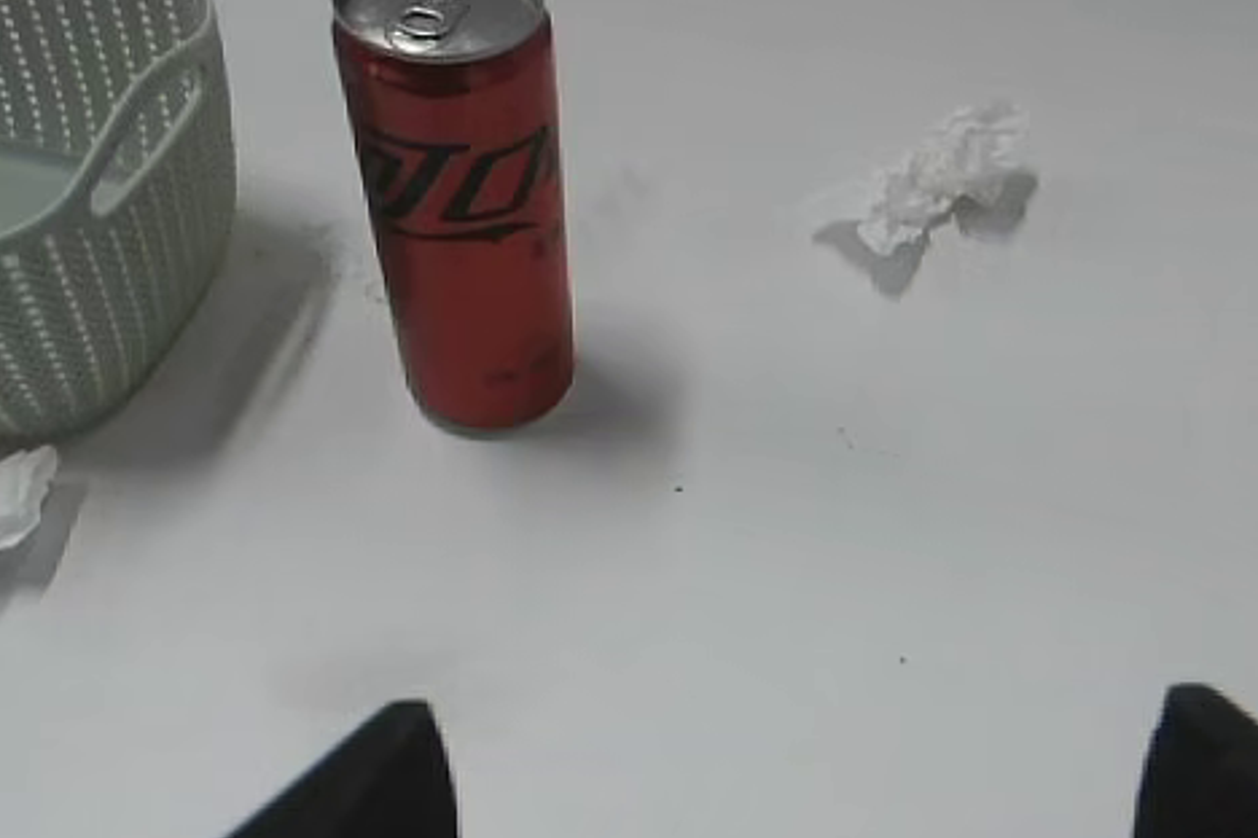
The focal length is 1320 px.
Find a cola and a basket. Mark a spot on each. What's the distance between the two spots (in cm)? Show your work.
Cola: pixel (463, 197), depth ≈ 36.4 cm
Basket: pixel (76, 229), depth ≈ 36.9 cm
Gap across the image ≈ 10.8 cm
Depth gap = 36.9 - 36.4 = 0.5 cm
Distance = sqrt(gap across the image^2 + depth gap^2) = sqrt(10.8^2 + 0.5^2) = 10.8 cm
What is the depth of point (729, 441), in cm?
44.9
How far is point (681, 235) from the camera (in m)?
0.51
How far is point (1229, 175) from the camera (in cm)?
56.1
